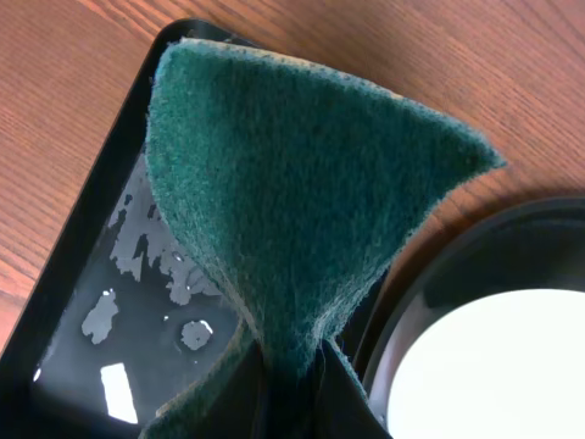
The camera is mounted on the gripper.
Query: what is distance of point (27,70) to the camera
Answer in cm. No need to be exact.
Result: 26 centimeters
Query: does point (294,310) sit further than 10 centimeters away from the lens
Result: no
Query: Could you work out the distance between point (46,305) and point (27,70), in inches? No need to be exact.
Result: 6 inches
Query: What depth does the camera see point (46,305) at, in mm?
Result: 229 millimeters
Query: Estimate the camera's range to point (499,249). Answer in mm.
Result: 302 millimeters
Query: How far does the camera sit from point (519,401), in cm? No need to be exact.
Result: 25 centimeters
